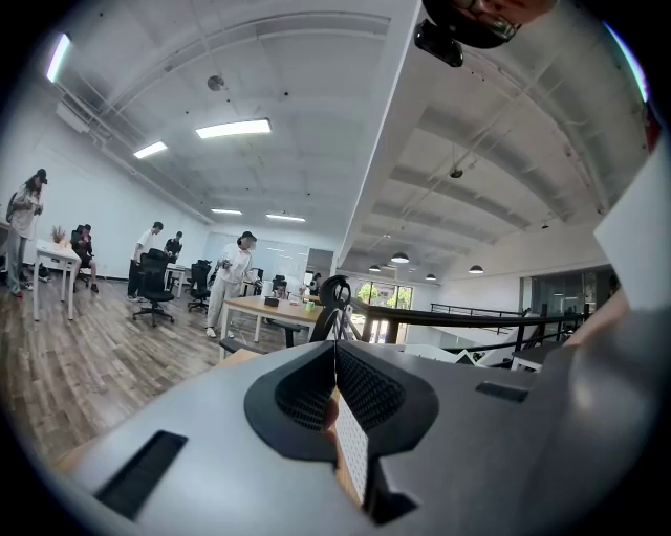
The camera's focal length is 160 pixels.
Taking 20 feet as the threshold, is pixel 249,156 beyond it from the camera? Return a boolean.
false
Tell me how far into the scene pixel 235,174 sits, measured from the camera.
Estimated at 12.2 feet.
Which is at less depth: pixel 293,126 or pixel 442,191?
Pixel 293,126 is the nearer one.
